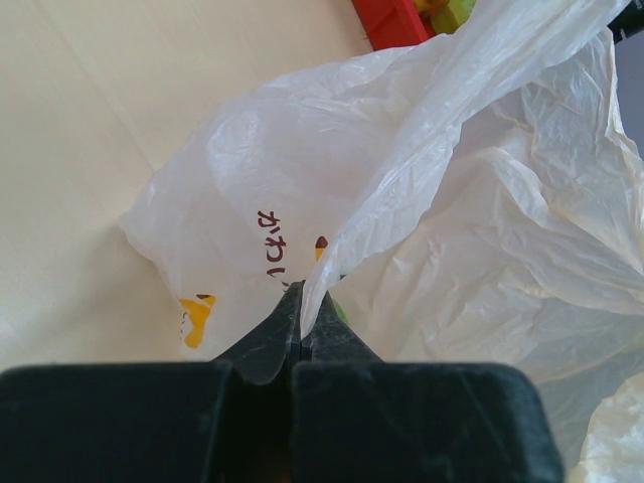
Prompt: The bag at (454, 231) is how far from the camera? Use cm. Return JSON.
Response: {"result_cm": 23.4}

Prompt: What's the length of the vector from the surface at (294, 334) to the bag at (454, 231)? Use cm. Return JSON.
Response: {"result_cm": 16.5}

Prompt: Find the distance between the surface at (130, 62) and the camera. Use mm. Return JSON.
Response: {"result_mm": 312}

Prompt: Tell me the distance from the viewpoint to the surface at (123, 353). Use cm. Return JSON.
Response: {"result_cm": 27.8}

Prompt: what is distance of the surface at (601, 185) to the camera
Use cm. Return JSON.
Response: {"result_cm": 20.9}

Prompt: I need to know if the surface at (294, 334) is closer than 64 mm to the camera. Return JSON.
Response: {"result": false}

